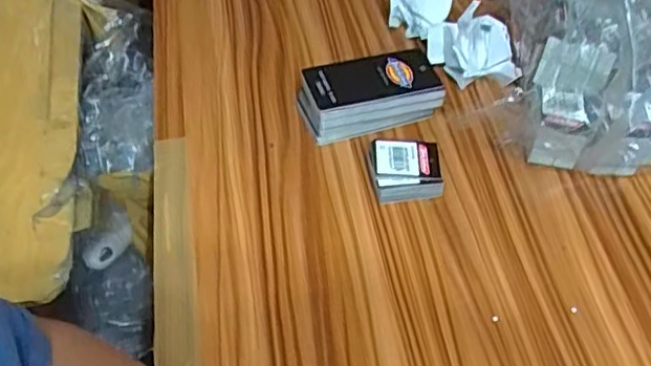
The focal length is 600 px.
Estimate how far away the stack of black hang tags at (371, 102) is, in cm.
50.7
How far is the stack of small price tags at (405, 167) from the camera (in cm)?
47.8
